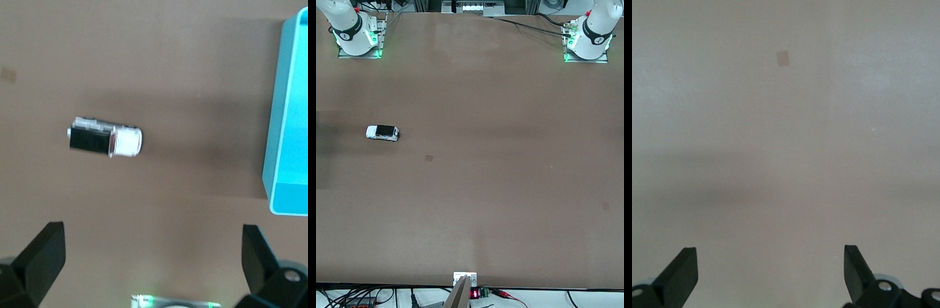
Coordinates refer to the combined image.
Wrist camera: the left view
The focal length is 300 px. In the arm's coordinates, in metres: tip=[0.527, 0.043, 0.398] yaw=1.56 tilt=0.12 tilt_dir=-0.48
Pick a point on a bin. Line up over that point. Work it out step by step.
Bin: at (277, 129)
Spot straight below the gripper: (180, 105)
Offset right in the image ≈ 0.158 m
Offset up in the image ≈ -0.027 m
Image right, in the arm's axes = (cos(yaw), sin(yaw)) = (cos(1.56), sin(1.56)) = (0.011, 1.000)
Image up, in the arm's axes = (-sin(yaw), cos(yaw)) = (-1.000, 0.011)
Move = offset right × image right + offset up × image up = 0.158 × (0.011, 1.000) + (-0.027) × (-1.000, 0.011) = (0.029, 0.158) m
Target = tip + move = (0.527, 0.043) + (0.029, 0.158) = (0.556, 0.201) m
Distance to move = √(0.029² + 0.158²) = 0.161 m
Lined up before the move (within 0.02 m)? 0.161 ≥ 0.02, so no
